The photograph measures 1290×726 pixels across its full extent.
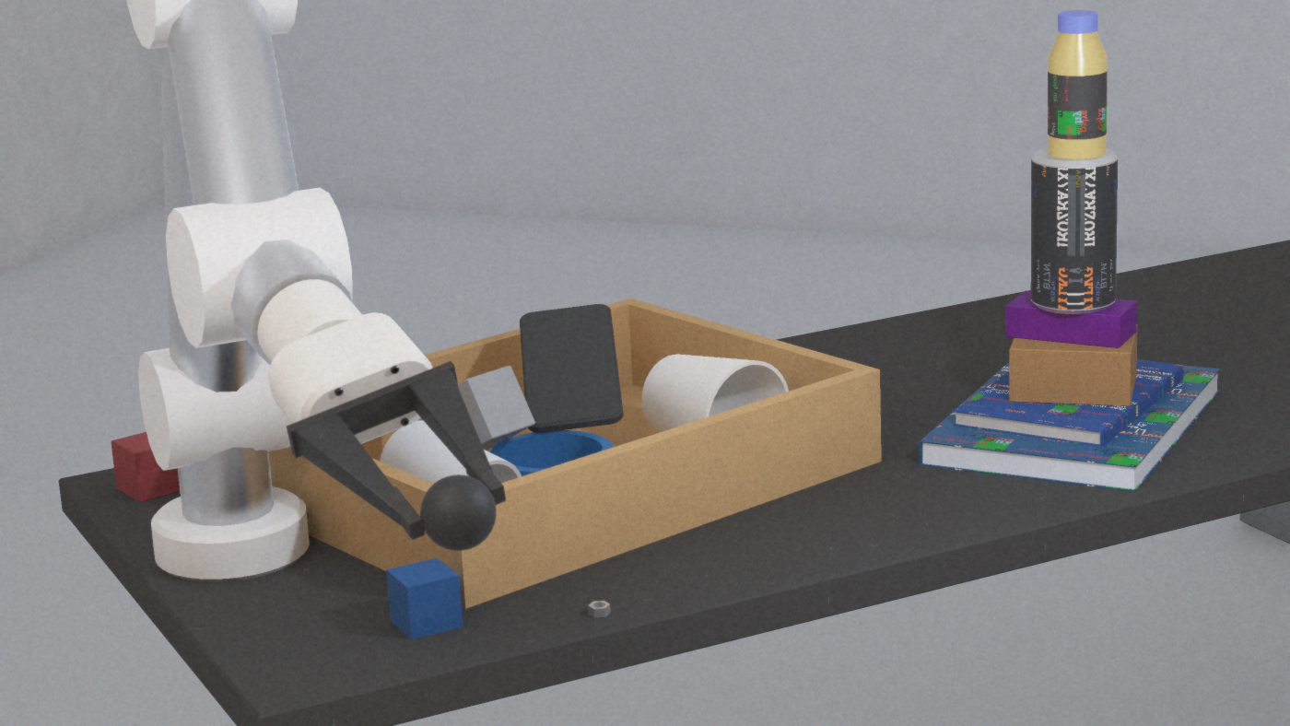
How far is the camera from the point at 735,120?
17.798 ft

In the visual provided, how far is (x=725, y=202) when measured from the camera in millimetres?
5492

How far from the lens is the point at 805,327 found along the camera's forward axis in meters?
4.741

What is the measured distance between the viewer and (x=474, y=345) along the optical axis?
1998 mm

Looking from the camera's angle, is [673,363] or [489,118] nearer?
[673,363]

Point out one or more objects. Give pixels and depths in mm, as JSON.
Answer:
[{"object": "cube", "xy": [141, 470], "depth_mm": 1890}, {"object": "ball", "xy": [458, 512], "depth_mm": 1266}]

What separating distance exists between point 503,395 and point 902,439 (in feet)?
1.128

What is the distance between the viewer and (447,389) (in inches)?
53.55

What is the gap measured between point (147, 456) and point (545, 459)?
30.9cm

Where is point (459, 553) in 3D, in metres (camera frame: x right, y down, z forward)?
(-0.125, 0.129, 1.659)

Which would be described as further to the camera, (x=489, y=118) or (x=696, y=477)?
(x=489, y=118)

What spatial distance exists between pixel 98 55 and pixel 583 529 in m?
4.217

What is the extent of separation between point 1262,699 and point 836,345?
46.18 inches

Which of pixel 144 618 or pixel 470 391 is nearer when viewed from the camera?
pixel 470 391

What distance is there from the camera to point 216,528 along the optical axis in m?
1.738

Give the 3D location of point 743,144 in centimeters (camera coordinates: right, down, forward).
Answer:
(21.7, -48.5, 543.5)

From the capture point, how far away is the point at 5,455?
422.8cm

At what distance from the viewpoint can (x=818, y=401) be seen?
6.073 ft
